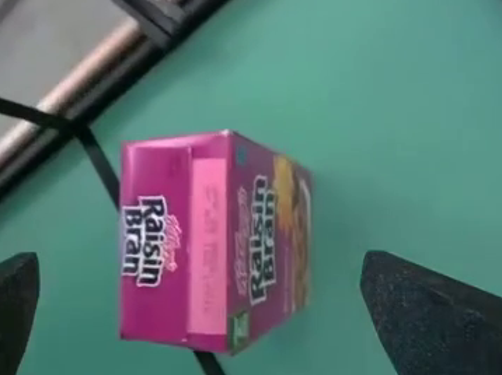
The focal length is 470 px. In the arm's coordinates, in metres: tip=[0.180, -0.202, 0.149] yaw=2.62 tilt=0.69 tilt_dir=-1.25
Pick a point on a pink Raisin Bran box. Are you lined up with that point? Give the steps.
Pink Raisin Bran box: pixel (206, 239)
Spot straight below the gripper: (360, 252)
Error right in the picture ≈ -0.020 m
Error up in the picture ≈ 0.007 m
Picture right, in the arm's axes = (cos(yaw), sin(yaw)) = (cos(2.62), sin(2.62)) = (-0.867, 0.498)
Picture up, in the arm's axes = (-sin(yaw), cos(yaw)) = (-0.498, -0.867)
Move = error right × picture right + error up × picture up = -0.020 × (-0.867, 0.498) + 0.007 × (-0.498, -0.867) = (0.014, -0.016) m
Goal = tip + move = (0.180, -0.202) + (0.014, -0.016) = (0.194, -0.218) m
Distance to move = √(0.014² + (-0.016)²) = 0.021 m
Lined up (within 0.02 m)? 0.021 ≥ 0.02, so no
